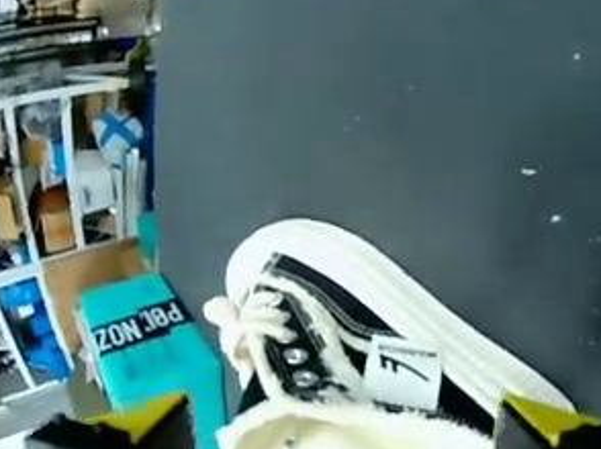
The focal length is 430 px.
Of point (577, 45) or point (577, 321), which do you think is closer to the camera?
point (577, 45)

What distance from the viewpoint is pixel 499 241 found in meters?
0.183

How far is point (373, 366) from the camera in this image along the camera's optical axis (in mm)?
185

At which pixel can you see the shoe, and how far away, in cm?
(375, 380), 17.9 cm

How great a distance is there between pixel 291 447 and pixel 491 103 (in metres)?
0.210

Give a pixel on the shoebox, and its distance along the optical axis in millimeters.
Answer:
[148,339], 540 millimeters

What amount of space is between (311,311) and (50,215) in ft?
9.219

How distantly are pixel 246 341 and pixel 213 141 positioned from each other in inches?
9.21

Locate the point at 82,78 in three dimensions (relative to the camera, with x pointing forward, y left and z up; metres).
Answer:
(2.279, 1.345, 0.892)

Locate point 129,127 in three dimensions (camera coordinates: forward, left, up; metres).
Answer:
(2.253, 0.971, 0.548)

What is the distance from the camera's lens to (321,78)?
0.852 feet

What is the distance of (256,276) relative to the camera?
0.266 m

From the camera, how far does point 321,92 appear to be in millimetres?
263

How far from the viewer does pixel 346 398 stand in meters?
0.167

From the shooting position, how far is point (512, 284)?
0.181 meters

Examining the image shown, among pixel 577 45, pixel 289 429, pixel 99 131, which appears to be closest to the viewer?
pixel 577 45

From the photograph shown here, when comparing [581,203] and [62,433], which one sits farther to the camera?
[581,203]

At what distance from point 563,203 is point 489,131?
0.151ft

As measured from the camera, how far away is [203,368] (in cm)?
52.1
